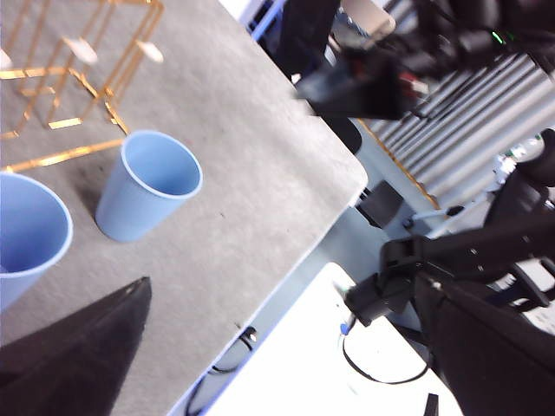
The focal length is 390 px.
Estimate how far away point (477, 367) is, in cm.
7.6
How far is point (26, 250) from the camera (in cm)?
32.1
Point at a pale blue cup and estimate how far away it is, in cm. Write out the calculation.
Location: (157, 173)
Endpoints: (95, 217), (185, 146)
Size in the image = sqrt((185 - 95)^2 + (217 - 146)^2) = 115 px
True size: about 11.9 cm
Distance from the camera = focal length * true size / size in the image = 390 * 11.9 / 115 = 40.4 cm
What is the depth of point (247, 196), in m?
0.60
